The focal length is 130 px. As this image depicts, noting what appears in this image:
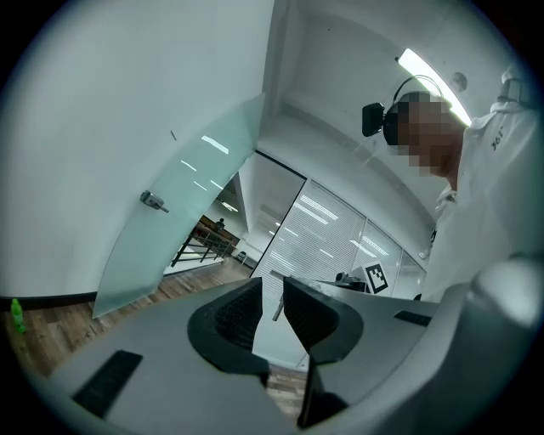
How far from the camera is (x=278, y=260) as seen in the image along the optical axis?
140.2 centimetres

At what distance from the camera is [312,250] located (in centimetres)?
150.0

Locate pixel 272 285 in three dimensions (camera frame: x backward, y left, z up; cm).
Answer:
(-131.9, 0.1, -74.8)

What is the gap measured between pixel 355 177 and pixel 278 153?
132.2cm

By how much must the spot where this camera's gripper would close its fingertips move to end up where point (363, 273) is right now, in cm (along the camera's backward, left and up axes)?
(-9.2, -16.3, -5.2)

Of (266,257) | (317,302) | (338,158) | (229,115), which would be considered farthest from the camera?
(338,158)

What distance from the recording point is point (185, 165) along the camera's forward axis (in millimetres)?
773

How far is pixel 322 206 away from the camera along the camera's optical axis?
166.5 cm

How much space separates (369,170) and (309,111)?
1.468m

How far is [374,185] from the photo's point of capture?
189.5 cm

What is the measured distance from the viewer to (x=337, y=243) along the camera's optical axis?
5.152ft

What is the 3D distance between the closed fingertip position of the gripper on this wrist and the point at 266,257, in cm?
133.3

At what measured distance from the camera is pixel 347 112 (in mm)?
1419

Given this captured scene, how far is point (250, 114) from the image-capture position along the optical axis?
1.076 m

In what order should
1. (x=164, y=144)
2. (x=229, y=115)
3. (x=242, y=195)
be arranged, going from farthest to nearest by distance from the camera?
(x=242, y=195)
(x=229, y=115)
(x=164, y=144)

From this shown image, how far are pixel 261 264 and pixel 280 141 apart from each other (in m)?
1.745

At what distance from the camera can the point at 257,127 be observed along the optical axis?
1.381 m

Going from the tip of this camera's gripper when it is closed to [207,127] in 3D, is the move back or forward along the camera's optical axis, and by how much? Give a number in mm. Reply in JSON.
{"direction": "forward", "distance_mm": 646}

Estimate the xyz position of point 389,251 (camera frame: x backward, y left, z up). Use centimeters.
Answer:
(-166.6, -195.1, -57.8)

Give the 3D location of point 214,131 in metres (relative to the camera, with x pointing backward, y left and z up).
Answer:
(-0.839, 0.448, 0.669)

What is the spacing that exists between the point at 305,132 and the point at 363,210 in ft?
5.178

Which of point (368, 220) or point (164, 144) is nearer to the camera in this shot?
point (164, 144)

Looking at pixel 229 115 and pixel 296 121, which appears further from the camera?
pixel 296 121

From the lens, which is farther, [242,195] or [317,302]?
[242,195]

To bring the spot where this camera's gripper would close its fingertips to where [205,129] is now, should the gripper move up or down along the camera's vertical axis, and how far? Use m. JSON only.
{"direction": "up", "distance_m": 0.678}

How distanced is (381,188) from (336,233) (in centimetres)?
139.8

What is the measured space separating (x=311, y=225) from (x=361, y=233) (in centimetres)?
83.1
